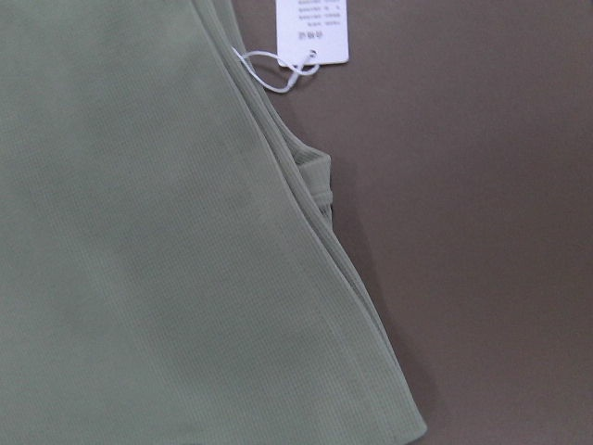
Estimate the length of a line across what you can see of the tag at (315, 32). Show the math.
Physical size ≈ 4.1 cm
Endpoints: (276, 34), (347, 32)
Apparent size = √((347 - 276)² + (34 - 32)²) = 71 px
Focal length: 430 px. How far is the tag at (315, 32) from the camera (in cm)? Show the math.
Distance = focal length · physical size / apparent size = 430 · 4.1 / 71 = 24.8 cm
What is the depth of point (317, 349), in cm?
23.4
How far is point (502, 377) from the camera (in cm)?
22.8
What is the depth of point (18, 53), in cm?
25.7
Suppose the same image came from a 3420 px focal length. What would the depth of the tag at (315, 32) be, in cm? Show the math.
Distance = focal length · physical size / apparent size = 3420 · 4.1 / 71 = 197.5 cm
